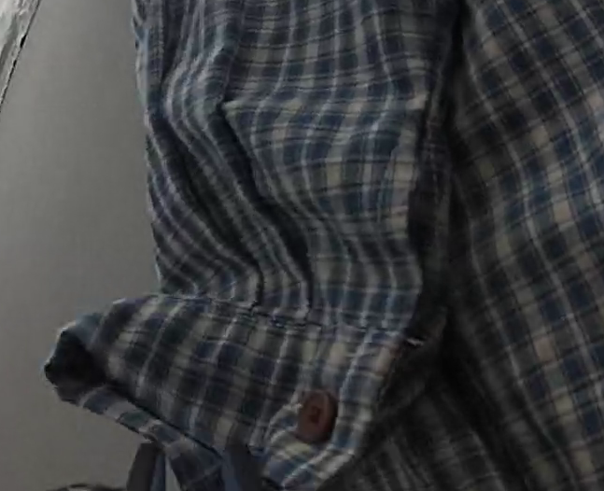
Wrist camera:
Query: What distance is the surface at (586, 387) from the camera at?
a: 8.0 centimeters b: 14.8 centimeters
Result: b
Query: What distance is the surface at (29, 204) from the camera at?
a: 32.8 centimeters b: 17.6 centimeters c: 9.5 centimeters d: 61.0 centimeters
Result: d
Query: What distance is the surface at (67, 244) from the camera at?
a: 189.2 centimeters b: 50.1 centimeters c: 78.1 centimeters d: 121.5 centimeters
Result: b
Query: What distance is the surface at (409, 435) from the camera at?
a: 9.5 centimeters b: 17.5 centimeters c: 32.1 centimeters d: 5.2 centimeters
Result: b
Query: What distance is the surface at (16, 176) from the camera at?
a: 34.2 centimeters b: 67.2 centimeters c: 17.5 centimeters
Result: b
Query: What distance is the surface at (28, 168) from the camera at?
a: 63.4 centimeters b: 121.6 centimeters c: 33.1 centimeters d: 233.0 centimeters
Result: a
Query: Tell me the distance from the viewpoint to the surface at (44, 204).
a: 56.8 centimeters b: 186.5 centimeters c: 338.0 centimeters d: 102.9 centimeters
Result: a
